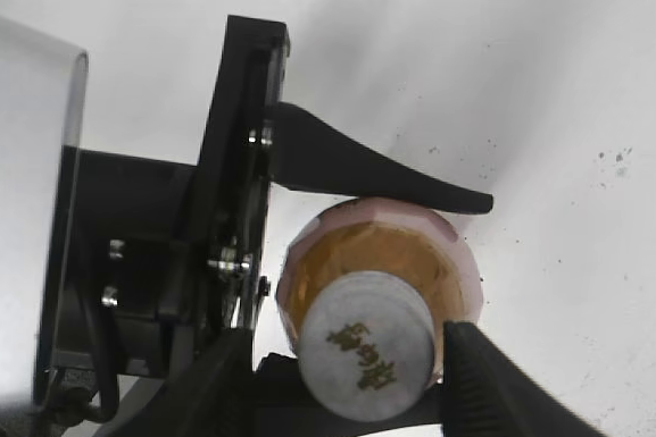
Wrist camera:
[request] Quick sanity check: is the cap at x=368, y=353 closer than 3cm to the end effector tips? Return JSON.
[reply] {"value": true}
